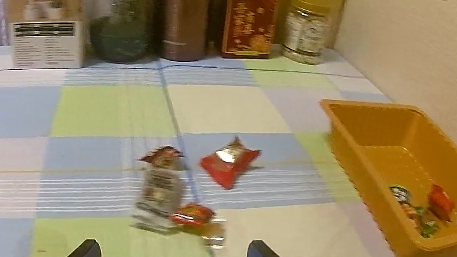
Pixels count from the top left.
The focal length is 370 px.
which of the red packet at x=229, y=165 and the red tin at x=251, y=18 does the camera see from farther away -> red tin
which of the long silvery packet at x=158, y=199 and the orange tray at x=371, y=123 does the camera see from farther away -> orange tray
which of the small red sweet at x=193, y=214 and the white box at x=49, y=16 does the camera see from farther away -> white box
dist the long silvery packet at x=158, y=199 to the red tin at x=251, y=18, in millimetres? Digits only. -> 468
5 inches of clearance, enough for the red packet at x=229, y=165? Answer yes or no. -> yes
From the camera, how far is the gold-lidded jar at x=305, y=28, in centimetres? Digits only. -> 70.2
